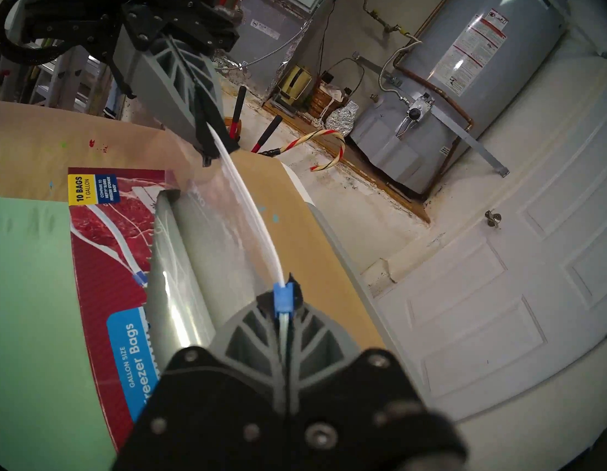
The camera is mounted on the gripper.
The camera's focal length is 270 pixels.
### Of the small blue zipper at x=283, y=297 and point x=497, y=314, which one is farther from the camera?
The more distant is point x=497, y=314.

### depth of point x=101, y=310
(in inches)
6.7 inches.

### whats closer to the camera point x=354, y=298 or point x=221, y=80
Looks like point x=354, y=298.

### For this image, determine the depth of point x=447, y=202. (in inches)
59.9 inches, roughly.

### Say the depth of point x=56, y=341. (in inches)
Its depth is about 5.5 inches.

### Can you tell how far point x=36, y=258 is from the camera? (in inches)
The camera is 6.2 inches from point x=36, y=258.

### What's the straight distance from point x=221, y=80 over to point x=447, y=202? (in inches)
Straight line: 54.3 inches.

